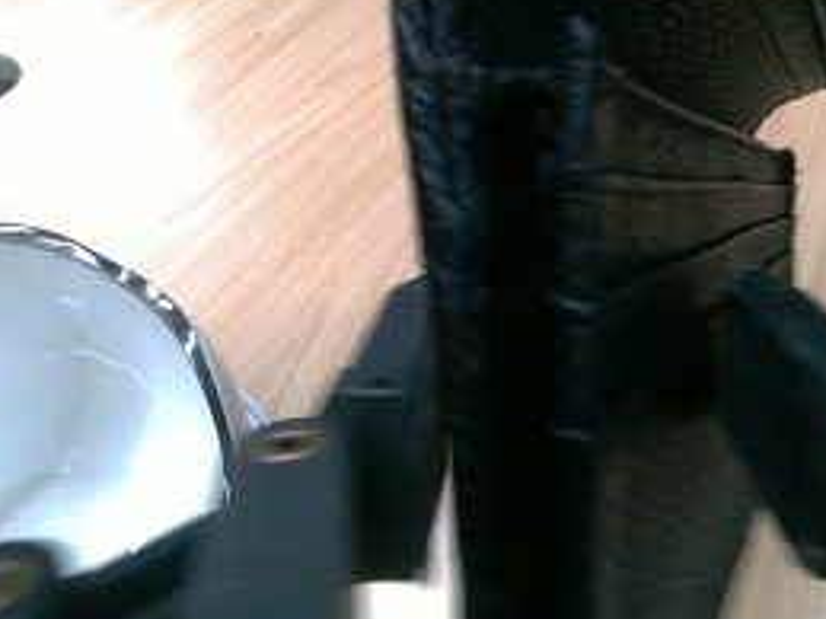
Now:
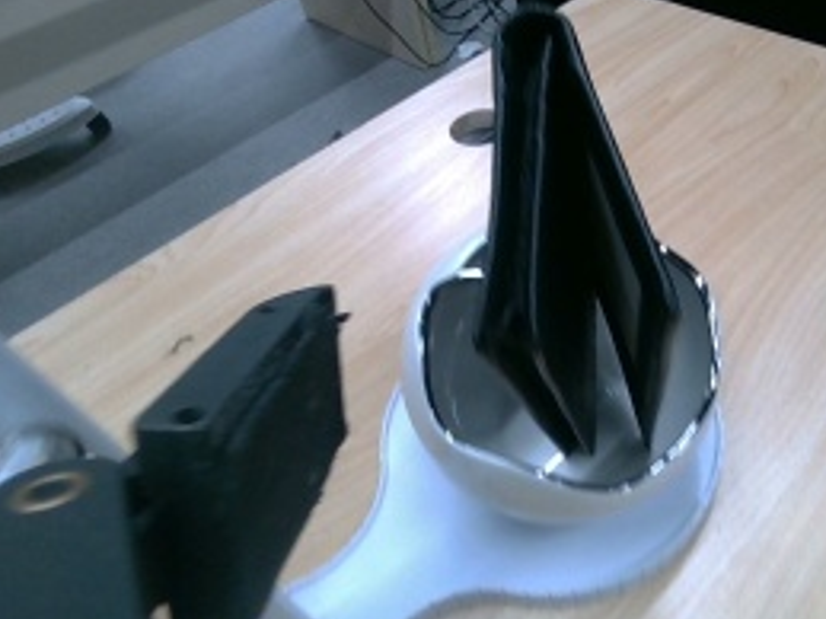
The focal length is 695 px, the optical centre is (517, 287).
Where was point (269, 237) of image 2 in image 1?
out of view
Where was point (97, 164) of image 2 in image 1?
out of view
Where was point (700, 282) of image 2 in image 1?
[190, 334]
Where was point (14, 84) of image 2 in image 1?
out of view
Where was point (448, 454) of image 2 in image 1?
out of view
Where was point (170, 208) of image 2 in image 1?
out of view
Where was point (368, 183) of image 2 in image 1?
out of view
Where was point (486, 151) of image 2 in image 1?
out of view
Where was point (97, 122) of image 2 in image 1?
out of view
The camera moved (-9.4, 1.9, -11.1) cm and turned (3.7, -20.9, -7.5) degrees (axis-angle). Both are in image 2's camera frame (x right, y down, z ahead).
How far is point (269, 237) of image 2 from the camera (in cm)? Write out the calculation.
In image 1: out of view, so can't triangulate
Estimated depth ≈ 48.6 cm
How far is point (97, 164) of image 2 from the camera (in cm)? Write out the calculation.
In image 1: out of view, so can't triangulate
Estimated depth ≈ 161.4 cm
